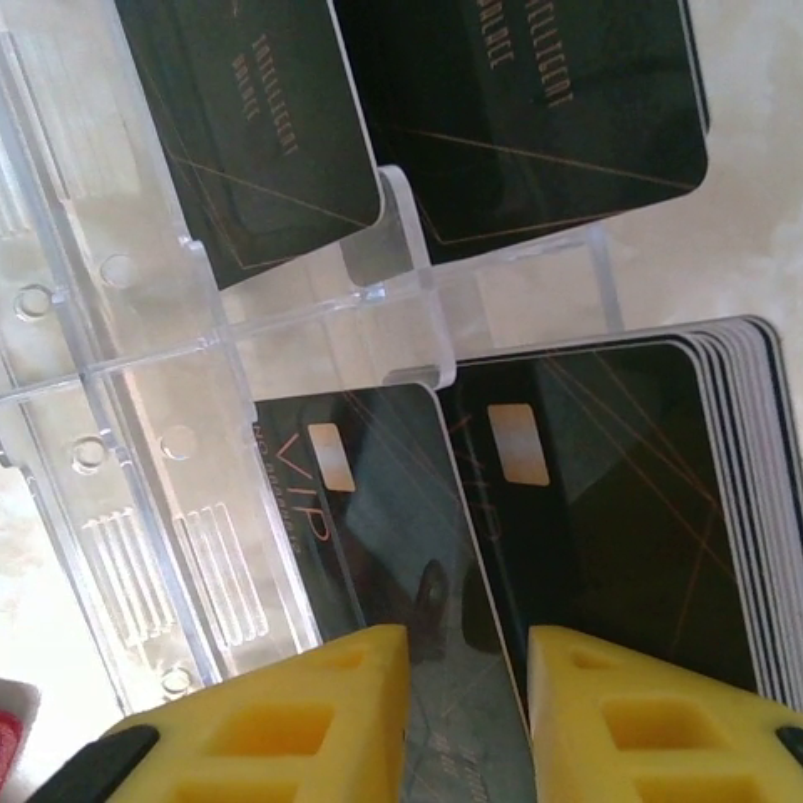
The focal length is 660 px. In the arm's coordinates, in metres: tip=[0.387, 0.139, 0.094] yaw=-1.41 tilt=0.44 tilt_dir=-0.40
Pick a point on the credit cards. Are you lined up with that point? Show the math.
Credit cards: pixel (633, 517)
Going straight down, the gripper lands at: (461, 643)
Gap right in the picture ≈ 0.015 m
Gap up in the picture ≈ 0.024 m
Picture right, in the arm's axes = (cos(yaw), sin(yaw)) = (cos(-1.41), sin(-1.41)) = (0.160, -0.987)
Picture up, in the arm's axes = (-sin(yaw), cos(yaw)) = (0.987, 0.160)
Move = gap right × picture right + gap up × picture up = 0.015 × (0.160, -0.987) + 0.024 × (0.987, 0.160) = (0.026, -0.011) m
New position = tip + move = (0.387, 0.139) + (0.026, -0.011) = (0.413, 0.128) m
Distance to move = √(0.026² + (-0.011)²) = 0.028 m
Lined up (within 0.02 m)? 0.028 ≥ 0.02, so no
